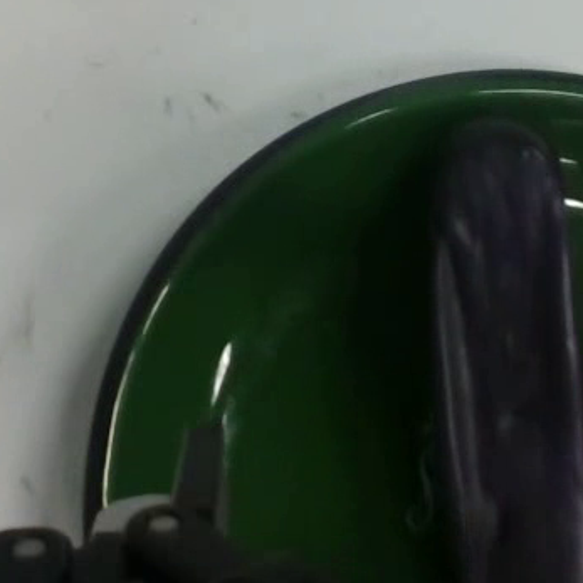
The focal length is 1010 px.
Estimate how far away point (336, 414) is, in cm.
27.7
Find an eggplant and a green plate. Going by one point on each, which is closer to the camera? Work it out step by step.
Eggplant: pixel (509, 417), depth: about 24.0 cm
Green plate: pixel (279, 325), depth: about 28.2 cm
Compare the depths: 24.0 < 28.2
Closer to the camera: eggplant
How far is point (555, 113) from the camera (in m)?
0.29
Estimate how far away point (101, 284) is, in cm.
29.1
